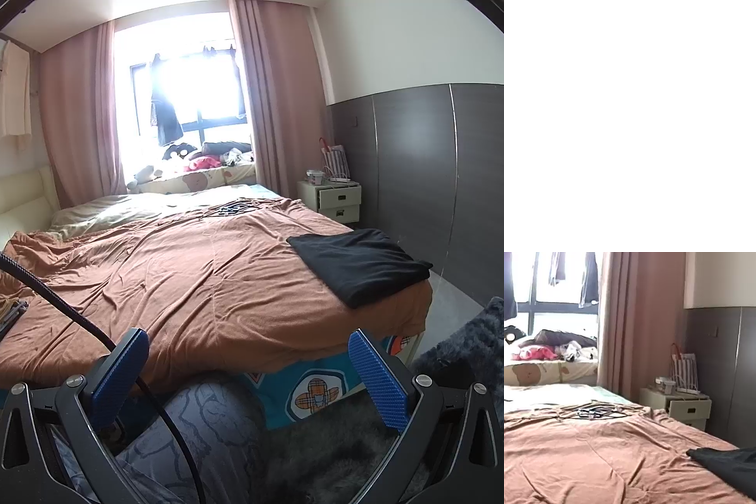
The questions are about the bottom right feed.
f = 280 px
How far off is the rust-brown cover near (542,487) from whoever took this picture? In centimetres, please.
55.4 centimetres
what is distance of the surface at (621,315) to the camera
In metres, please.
2.027 metres
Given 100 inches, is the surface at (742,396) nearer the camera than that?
yes
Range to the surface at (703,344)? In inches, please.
85.5 inches
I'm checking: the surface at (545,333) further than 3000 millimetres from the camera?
no
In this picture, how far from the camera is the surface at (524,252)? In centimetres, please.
223.9 centimetres
